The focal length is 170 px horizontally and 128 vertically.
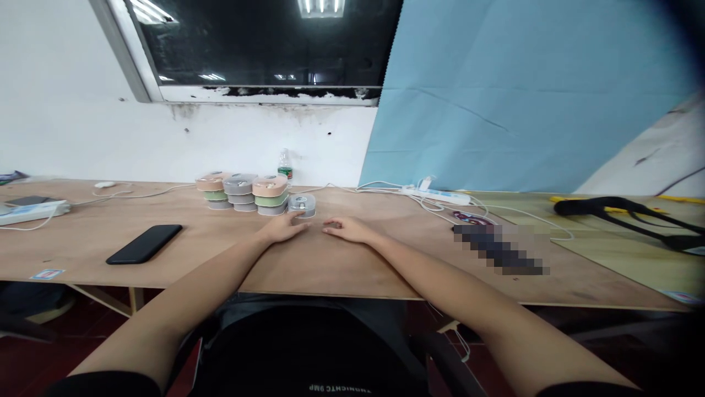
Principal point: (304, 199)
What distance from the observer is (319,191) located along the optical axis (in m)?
0.752

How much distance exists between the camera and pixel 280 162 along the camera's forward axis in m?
0.725

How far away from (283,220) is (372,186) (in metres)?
0.548

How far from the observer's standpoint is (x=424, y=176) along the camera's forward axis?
766 mm

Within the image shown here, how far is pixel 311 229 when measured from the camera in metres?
0.492

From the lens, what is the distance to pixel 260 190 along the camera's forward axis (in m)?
0.507

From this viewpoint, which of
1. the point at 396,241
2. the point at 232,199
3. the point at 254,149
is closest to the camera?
the point at 396,241

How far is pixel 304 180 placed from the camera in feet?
2.618

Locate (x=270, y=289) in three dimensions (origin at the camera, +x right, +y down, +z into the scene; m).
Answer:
(-0.063, 0.220, 0.321)

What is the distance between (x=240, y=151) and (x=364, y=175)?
55.7cm

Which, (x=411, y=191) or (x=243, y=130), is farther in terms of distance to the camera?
(x=411, y=191)

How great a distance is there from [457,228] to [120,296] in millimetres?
1089

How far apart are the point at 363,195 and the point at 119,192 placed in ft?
3.261

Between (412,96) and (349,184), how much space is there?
45.5 centimetres

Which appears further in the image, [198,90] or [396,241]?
[198,90]

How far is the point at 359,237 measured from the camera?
40.0cm

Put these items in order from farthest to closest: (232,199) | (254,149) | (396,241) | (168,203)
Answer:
(254,149)
(168,203)
(232,199)
(396,241)

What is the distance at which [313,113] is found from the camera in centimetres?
63.9

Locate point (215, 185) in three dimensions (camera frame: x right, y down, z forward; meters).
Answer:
(-0.284, -0.059, 0.555)

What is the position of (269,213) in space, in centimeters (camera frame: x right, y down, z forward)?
(-11.4, 6.4, 56.6)

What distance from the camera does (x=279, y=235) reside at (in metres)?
0.391

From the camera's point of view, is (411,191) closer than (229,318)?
No

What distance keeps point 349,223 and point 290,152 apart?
0.479 m
